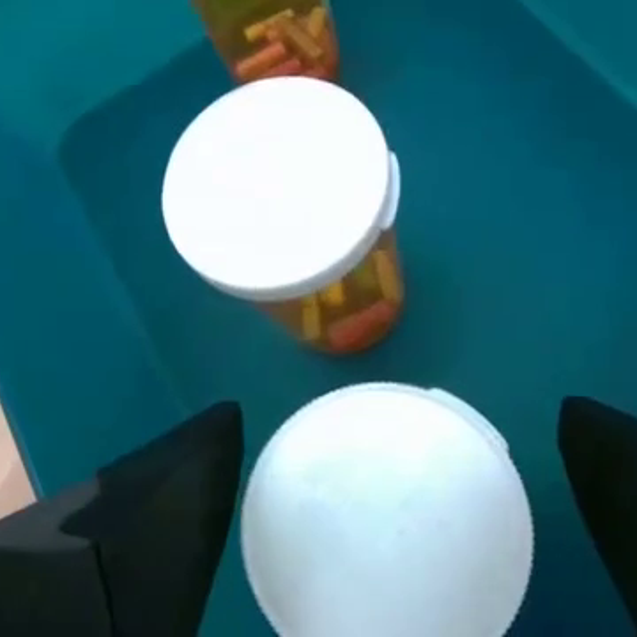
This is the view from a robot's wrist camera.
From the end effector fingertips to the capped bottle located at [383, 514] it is 28 millimetres.
